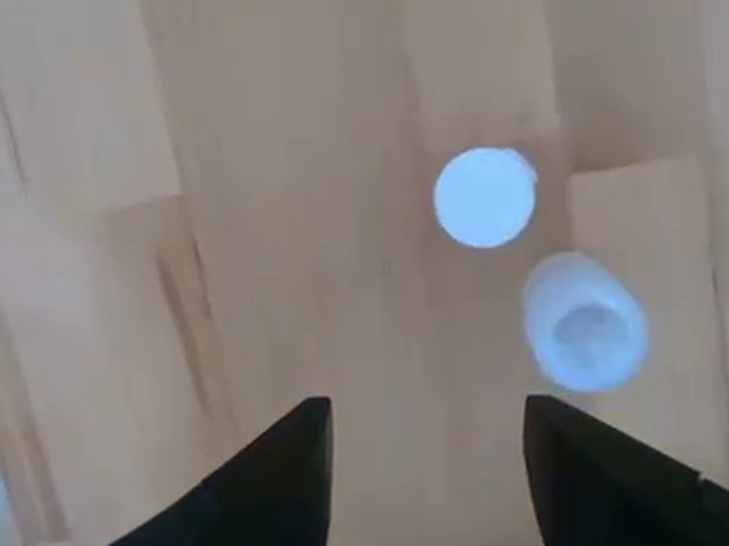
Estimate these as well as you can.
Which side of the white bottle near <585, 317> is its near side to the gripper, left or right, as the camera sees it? left
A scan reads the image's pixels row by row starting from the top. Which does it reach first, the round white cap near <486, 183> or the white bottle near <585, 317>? the round white cap
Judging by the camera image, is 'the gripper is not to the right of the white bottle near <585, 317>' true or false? true
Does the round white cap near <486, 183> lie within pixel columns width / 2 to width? yes
